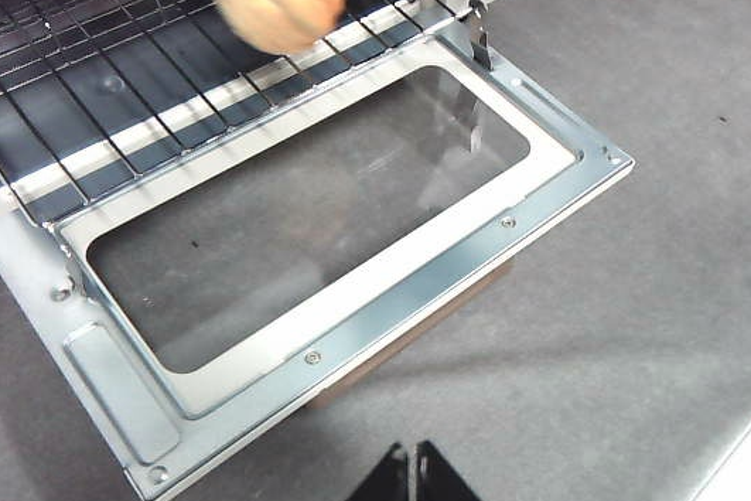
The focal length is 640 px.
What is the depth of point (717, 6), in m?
0.494
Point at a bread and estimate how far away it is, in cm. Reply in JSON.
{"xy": [279, 9], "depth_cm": 32.0}
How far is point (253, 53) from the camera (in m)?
0.379
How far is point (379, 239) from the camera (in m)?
0.364
